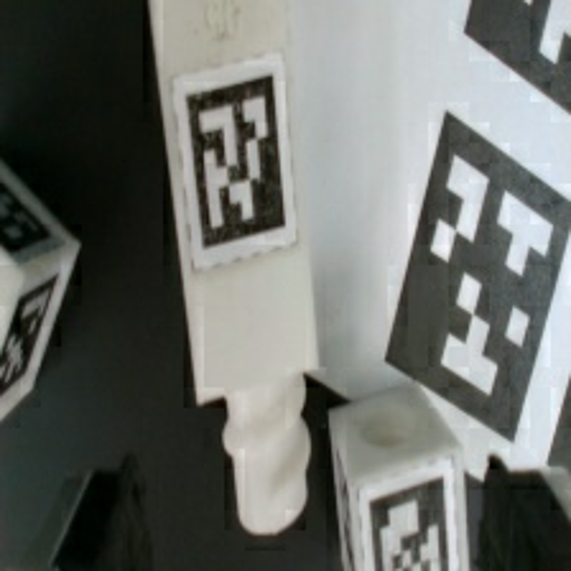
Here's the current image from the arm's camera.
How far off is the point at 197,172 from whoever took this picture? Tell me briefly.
Around 9.5 cm.
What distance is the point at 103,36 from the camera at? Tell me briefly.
Maybe 11.9 cm.
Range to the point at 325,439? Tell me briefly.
The depth is 13.5 cm.
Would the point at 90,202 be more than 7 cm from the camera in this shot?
yes
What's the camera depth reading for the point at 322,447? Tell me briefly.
13.6 cm or so.
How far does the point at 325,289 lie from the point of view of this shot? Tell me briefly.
It's roughly 13.0 cm from the lens.
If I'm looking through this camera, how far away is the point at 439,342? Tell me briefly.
It's roughly 13.4 cm from the lens.
